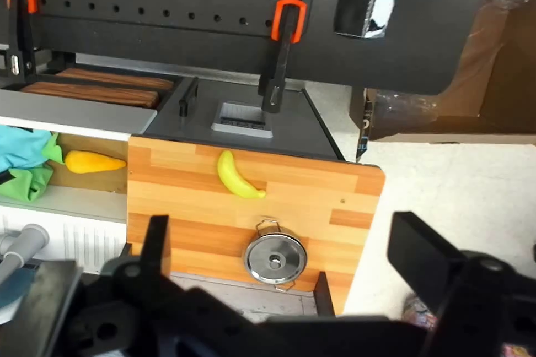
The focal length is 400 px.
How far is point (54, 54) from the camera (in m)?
0.472
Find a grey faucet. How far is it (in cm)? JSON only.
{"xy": [0, 274], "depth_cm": 65.6}
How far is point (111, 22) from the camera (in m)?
0.423
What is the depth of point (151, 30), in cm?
42.1
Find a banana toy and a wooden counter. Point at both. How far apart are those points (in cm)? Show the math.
Banana toy: at (235, 180), depth ≈ 60.3 cm
Wooden counter: at (180, 199), depth ≈ 66.0 cm
Offset across the image ≈ 9.2 cm
Depth offset = 66.0 - 60.3 = 5.7 cm
Straight-line distance = sqrt(offset across the image^2 + depth offset^2) = sqrt(9.2^2 + 5.7^2) = 10.8 cm
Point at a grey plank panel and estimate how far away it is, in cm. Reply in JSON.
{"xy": [240, 298], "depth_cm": 68.5}
